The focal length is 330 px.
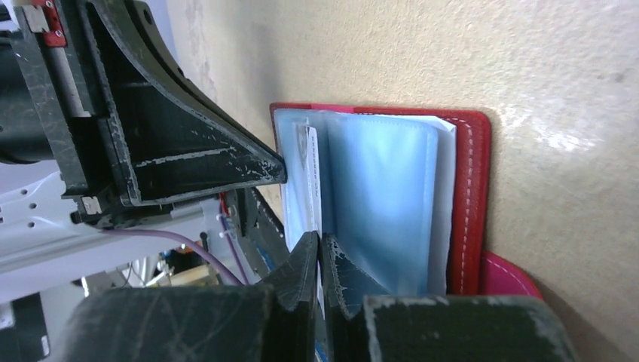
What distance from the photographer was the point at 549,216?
0.259 feet

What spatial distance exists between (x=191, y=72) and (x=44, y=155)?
1.127ft

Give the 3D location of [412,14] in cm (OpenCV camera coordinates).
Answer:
(2.7, -5.2, 9.9)

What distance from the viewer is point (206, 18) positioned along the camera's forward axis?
311 millimetres

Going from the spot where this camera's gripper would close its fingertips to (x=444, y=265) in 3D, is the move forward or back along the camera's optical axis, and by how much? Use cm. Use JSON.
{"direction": "back", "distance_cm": 4.7}

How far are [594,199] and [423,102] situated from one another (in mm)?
53

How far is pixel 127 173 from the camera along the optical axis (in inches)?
6.51

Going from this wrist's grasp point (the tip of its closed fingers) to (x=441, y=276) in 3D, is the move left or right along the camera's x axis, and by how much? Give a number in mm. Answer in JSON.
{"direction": "right", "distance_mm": 39}

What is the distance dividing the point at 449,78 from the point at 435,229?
4.5 cm

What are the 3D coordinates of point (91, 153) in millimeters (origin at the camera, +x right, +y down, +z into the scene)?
(-113, -16, 156)

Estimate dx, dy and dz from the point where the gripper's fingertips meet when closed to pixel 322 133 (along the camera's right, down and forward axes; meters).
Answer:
(0.001, -0.050, 0.004)

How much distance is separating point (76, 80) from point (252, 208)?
0.207m

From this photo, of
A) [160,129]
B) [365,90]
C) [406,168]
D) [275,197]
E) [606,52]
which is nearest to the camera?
[606,52]

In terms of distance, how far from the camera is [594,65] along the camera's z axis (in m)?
0.064

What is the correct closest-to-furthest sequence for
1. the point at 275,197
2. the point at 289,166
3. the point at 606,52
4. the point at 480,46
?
the point at 606,52 < the point at 480,46 < the point at 289,166 < the point at 275,197

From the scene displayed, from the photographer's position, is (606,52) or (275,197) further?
(275,197)

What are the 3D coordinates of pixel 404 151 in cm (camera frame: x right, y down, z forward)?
(2.5, -1.1, 10.4)

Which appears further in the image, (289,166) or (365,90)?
(289,166)

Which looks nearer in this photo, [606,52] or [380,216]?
[606,52]

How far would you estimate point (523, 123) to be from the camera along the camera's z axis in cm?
7.9

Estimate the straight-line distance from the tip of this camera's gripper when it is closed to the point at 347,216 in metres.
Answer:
0.017

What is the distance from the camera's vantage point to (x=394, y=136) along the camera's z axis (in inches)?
4.20

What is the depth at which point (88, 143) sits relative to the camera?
0.154 meters

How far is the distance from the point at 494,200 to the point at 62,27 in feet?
0.564

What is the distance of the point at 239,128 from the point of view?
18.7cm

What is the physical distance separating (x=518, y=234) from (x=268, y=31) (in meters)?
0.174

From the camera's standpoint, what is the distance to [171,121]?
0.172 m
